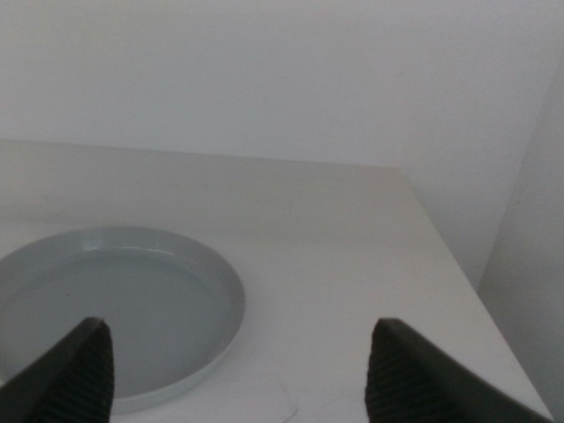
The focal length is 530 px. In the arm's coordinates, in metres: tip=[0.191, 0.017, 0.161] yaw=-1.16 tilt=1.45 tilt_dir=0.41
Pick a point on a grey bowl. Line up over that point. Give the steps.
Grey bowl: at (105, 308)
Going straight down, the gripper lands: below the image
Error right in the image ≈ -0.080 m
Error up in the image ≈ 0.219 m
Image right, in the arm's axes = (cos(yaw), sin(yaw)) = (cos(-1.16), sin(-1.16)) = (0.399, -0.917)
Image up, in the arm's axes = (-sin(yaw), cos(yaw)) = (0.917, 0.399)
Move = error right × image right + error up × image up = -0.080 × (0.399, -0.917) + 0.219 × (0.917, 0.399) = (0.169, 0.161) m
Goal = tip + move = (0.191, 0.017) + (0.169, 0.161) = (0.360, 0.178) m
Length of the move = √(0.169² + 0.161²) = 0.233 m
Lined up before the move (within 0.02 m)? 0.233 ≥ 0.02, so no
